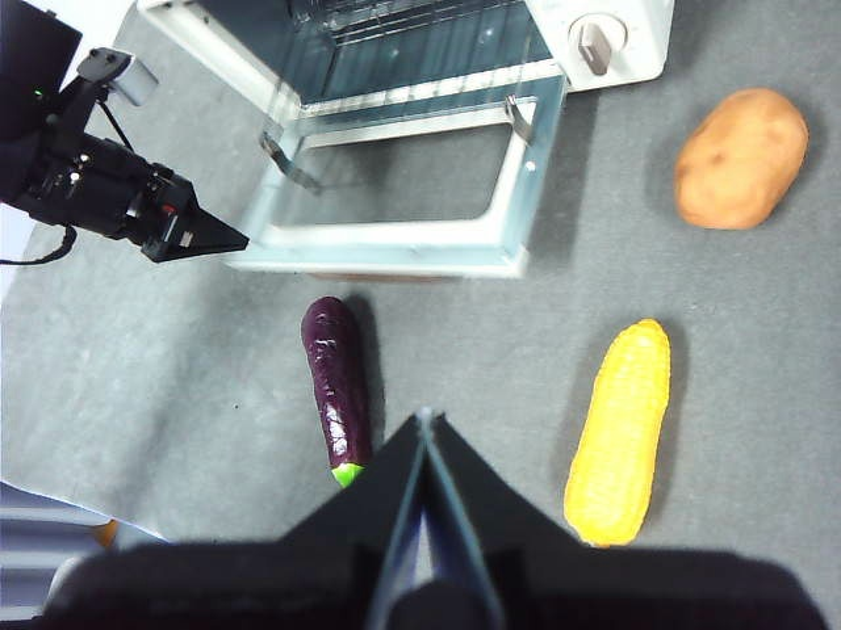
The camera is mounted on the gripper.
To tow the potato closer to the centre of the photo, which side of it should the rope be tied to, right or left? Left
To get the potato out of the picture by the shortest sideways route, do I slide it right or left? Right
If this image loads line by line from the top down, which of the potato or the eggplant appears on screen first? The potato
